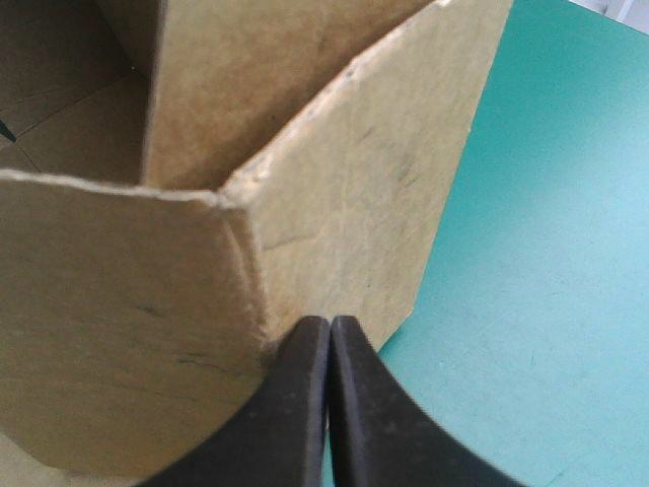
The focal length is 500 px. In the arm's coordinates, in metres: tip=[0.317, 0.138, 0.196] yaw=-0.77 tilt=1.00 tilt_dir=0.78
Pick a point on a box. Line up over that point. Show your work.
Box: pixel (165, 251)
Where the gripper would land: (313, 465)
Error right in the picture ≈ -0.031 m
Error up in the picture ≈ 0.000 m
Picture right, in the arm's axes = (cos(yaw), sin(yaw)) = (cos(-0.77), sin(-0.77)) = (0.718, -0.696)
Picture up, in the arm's axes = (-sin(yaw), cos(yaw)) = (0.696, 0.718)
Move = error right × picture right + error up × picture up = -0.031 × (0.718, -0.696) + 0.000 × (0.696, 0.718) = (-0.022, 0.022) m
Target = tip + move = (0.317, 0.138) + (-0.022, 0.022) = (0.295, 0.160) m
Length of the move = √((-0.022)² + 0.022²) = 0.031 m
Lined up to begin with (within 0.02 m)? 0.031 ≥ 0.02, so no
